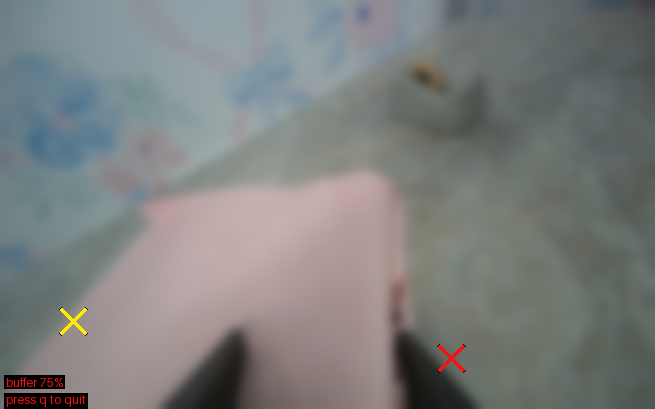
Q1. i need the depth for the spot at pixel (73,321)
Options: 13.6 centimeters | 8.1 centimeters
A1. 13.6 centimeters

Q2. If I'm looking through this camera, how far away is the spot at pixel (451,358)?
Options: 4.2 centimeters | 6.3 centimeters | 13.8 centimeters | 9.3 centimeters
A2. 13.8 centimeters

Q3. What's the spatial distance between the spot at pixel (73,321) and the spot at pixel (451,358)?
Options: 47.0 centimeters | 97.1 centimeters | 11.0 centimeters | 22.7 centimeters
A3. 22.7 centimeters

